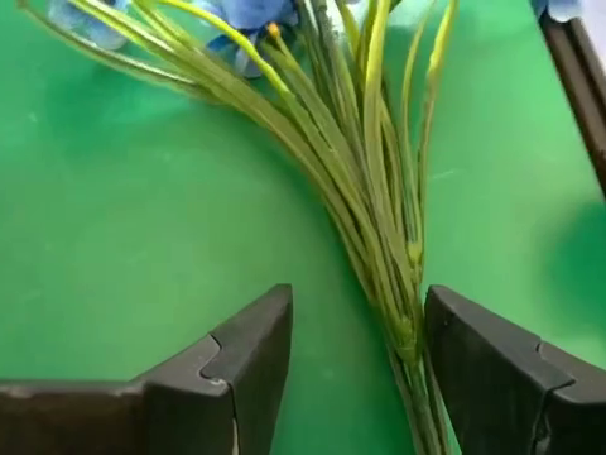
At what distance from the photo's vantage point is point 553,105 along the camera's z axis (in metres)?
0.175

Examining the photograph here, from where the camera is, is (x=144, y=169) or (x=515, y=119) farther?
(x=515, y=119)

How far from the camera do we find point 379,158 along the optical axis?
13.1 cm

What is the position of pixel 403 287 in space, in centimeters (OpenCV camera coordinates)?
(2.9, 1.8, 11.9)

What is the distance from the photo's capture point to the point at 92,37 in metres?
0.143

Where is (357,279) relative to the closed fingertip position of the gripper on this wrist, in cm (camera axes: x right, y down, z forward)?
(0.5, -0.4, 1.9)

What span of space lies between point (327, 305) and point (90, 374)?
7.0 centimetres

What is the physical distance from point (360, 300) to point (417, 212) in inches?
1.34

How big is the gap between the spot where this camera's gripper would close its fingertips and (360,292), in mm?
21

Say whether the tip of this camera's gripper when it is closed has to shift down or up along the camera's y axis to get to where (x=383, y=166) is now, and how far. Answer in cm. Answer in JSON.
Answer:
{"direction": "up", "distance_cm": 4.0}

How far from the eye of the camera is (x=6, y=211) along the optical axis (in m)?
0.128

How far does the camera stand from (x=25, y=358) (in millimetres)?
112

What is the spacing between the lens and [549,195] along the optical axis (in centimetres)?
15.4

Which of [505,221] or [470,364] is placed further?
[505,221]

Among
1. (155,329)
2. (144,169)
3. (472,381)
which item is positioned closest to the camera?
(472,381)

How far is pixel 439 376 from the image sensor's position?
0.091m

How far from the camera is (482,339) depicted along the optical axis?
73mm

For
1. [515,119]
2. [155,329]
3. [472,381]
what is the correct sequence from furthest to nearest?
1. [515,119]
2. [155,329]
3. [472,381]

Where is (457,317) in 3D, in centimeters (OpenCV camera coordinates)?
(3.2, 1.9, 8.3)

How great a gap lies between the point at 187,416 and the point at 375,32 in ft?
0.467

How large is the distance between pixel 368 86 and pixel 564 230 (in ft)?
0.295

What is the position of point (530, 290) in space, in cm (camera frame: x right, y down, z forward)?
(7.8, 2.1, 13.7)

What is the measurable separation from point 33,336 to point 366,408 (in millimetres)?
96

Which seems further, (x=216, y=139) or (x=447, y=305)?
(x=216, y=139)

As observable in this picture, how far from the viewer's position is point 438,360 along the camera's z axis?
8.6 cm

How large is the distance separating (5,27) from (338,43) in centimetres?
12.8

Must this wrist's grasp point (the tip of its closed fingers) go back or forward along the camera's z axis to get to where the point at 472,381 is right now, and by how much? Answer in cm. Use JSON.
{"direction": "back", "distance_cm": 3.5}
